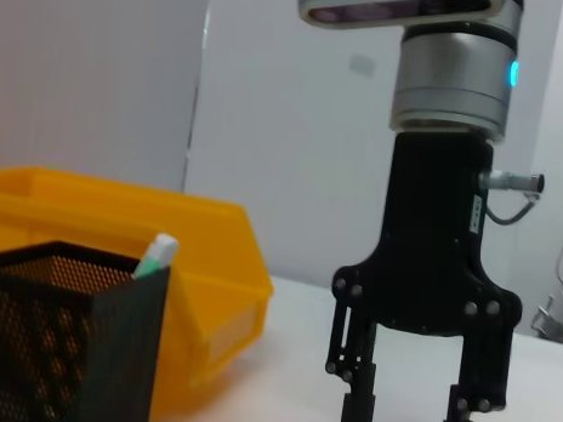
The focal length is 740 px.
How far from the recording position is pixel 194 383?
17.59 inches

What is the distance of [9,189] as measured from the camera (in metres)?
0.569

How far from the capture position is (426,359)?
0.640 meters

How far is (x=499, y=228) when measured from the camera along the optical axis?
31.89 inches

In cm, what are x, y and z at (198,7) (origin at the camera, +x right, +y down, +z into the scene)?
(-9.6, -23.6, 86.0)

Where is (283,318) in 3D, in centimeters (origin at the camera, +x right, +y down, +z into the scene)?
(0.2, 10.2, 70.1)

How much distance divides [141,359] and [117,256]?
5.8 centimetres

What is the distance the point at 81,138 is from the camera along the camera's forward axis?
70.4 cm

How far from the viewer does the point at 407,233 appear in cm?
35.6

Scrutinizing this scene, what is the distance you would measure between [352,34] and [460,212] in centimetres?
52.3

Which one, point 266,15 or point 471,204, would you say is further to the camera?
point 266,15

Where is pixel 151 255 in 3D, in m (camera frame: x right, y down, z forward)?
(-0.065, 0.022, 0.371)

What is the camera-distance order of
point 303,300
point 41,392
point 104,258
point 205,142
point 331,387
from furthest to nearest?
point 205,142 > point 303,300 > point 331,387 > point 104,258 > point 41,392

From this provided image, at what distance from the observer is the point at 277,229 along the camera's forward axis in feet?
2.885

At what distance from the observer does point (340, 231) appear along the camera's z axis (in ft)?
2.818

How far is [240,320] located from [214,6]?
1.593ft

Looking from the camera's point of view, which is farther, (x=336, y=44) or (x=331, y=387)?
(x=336, y=44)

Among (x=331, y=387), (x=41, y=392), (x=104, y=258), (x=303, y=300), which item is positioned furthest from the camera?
(x=303, y=300)

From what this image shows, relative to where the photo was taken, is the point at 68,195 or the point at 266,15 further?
the point at 266,15

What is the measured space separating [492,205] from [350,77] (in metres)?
0.215

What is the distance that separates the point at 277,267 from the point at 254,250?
32.8 cm

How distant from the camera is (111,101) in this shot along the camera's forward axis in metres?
0.735

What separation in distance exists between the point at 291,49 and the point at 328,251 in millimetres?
240
